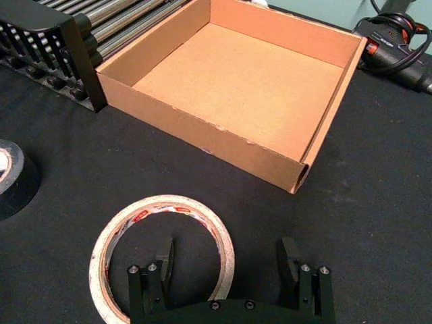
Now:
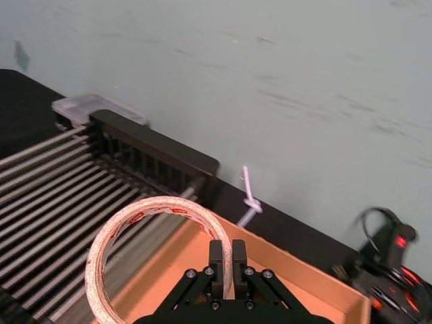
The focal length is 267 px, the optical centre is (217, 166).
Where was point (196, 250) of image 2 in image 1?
[205, 33]
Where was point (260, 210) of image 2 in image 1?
[266, 5]
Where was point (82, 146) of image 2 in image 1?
out of view
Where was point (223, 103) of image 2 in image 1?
out of view
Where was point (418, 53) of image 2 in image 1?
out of view
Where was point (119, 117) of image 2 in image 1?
out of view
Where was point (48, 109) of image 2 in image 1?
out of view
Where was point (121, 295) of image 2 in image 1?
[139, 37]
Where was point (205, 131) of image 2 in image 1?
out of view
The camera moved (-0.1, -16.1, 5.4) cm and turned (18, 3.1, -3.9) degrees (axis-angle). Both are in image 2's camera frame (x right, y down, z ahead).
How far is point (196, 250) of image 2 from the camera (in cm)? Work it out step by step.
Match in image 1: (205, 33)
Lens distortion: small
Without the rotation = (205, 33) rotated by (-18, -3.1, 3.9) degrees = (198, 125)
Shift in y = 125 - 250 = -125 px
Pixels from centre = 125 - 166 = -41 px
Depth = (focal length * move down - pixels from centre * move ahead) / shift = (267 * (-16.1) - (-41) * 5.4) / (-125) = (-4298.7 - (-221.4)) / (-125) = -4077.3 / (-125) = 32.6 cm
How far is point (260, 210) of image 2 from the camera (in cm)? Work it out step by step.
Match in image 1: (266, 5)
Lens distortion: small
Without the rotation = (266, 5) rotated by (-18, -3.1, 3.9) degrees = (253, 107)
Shift in y = 107 - 210 = -103 px
Pixels from centre = 107 - 166 = -59 px
Depth = (focal length * move down - pixels from centre * move ahead) / shift = (267 * (-16.1) - (-59) * 5.4) / (-103) = (-4298.7 - (-318.6)) / (-103) = -3980.1 / (-103) = 38.6 cm
